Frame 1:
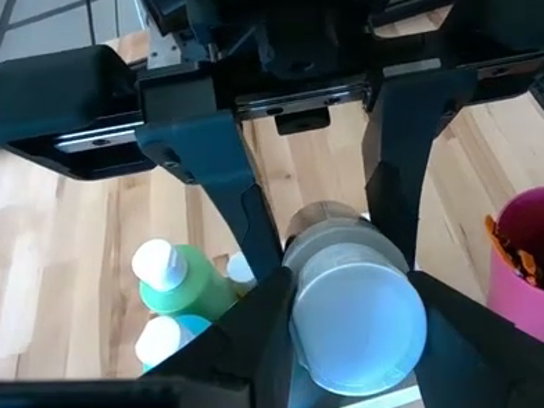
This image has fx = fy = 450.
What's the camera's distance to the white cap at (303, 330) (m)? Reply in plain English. 0.085 m, roughly.
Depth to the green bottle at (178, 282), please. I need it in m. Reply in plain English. That's 0.289 m.
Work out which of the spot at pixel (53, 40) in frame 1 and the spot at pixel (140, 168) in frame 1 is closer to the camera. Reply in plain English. The spot at pixel (140, 168) in frame 1 is nearer the lens.
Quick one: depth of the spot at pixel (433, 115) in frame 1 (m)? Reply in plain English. Around 0.132 m.
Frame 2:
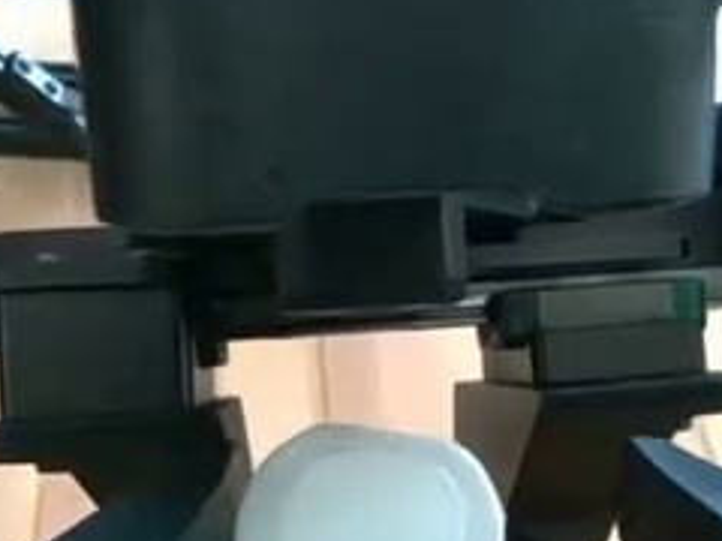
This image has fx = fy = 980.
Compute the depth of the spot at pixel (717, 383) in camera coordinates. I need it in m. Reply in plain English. It's about 0.124 m away.
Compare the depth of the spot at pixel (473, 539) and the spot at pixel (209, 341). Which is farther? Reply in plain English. The spot at pixel (209, 341) is the farther one.
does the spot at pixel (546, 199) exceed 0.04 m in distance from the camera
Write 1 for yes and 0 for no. 1
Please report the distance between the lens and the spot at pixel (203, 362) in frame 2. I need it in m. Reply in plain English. The camera is 0.133 m from the spot at pixel (203, 362) in frame 2.
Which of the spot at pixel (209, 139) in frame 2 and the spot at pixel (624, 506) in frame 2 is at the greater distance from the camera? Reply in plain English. The spot at pixel (624, 506) in frame 2 is deeper.
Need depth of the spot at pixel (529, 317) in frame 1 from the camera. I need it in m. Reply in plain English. Close to 0.282 m.
